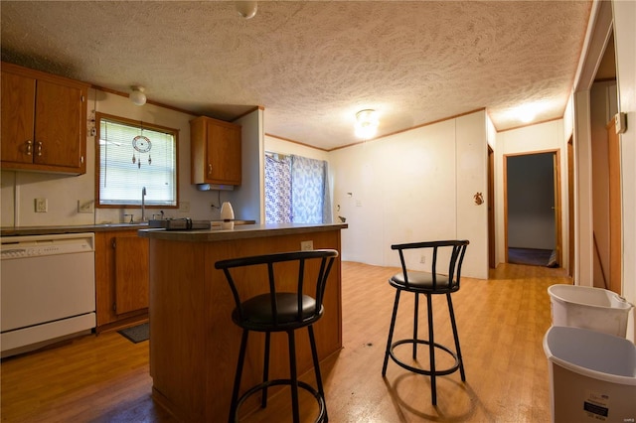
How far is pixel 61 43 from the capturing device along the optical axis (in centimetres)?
211

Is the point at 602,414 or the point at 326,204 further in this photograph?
the point at 326,204

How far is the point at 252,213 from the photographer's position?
11.8ft

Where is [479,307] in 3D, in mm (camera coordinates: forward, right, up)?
(2705, 1634, -971)

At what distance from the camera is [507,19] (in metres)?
1.92

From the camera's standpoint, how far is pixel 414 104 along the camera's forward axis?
347cm

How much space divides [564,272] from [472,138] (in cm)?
253

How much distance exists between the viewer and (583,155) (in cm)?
260

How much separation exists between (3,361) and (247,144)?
292 centimetres

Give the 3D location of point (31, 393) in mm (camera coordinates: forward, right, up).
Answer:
(1511, -1621, -1031)

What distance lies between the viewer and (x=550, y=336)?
47.7 inches

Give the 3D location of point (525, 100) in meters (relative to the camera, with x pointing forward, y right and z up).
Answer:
(3.42, 2.65, 1.42)

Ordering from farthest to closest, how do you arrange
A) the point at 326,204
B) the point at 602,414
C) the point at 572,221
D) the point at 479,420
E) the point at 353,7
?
the point at 326,204
the point at 572,221
the point at 353,7
the point at 479,420
the point at 602,414

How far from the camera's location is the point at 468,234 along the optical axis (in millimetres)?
3830

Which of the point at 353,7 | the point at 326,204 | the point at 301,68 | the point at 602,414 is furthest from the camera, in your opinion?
the point at 326,204

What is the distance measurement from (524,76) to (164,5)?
3315mm

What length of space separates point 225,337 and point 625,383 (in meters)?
1.47

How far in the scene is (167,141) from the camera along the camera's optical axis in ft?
11.0

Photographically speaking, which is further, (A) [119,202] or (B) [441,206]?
(B) [441,206]

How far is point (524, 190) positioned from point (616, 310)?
6508mm

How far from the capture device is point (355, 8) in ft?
5.88

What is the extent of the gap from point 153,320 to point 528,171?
26.3ft

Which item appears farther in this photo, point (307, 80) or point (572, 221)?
point (572, 221)
